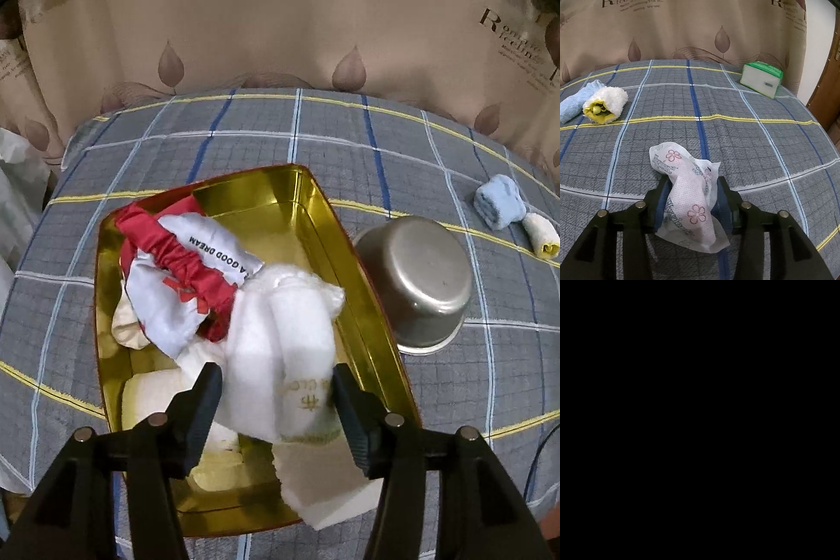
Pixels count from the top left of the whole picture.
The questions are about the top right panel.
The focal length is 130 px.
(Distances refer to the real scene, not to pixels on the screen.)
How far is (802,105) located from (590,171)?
1.549ft

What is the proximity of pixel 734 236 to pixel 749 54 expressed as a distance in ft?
1.57

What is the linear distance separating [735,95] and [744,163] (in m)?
0.16

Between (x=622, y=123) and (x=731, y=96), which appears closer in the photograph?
(x=622, y=123)

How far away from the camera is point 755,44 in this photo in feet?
1.08

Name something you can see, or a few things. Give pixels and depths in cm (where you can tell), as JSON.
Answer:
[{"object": "white flowered tissue packet", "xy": [689, 191], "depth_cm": 8.9}, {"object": "blue rolled towel", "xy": [572, 103]}]

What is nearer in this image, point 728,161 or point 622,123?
point 728,161

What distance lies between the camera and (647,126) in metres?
0.17

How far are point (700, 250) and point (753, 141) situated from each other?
0.14 meters

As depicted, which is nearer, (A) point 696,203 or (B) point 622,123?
(A) point 696,203

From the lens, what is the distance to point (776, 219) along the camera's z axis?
62 millimetres

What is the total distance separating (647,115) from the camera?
0.592 feet

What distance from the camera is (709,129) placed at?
0.572 ft

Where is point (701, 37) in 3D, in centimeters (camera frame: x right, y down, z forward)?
(1.0, -30.5, 30.7)

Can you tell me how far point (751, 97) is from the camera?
0.26m

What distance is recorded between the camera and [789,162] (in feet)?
0.50

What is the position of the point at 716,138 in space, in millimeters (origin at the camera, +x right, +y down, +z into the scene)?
(21, -2, 165)

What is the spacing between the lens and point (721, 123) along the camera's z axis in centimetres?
18.6
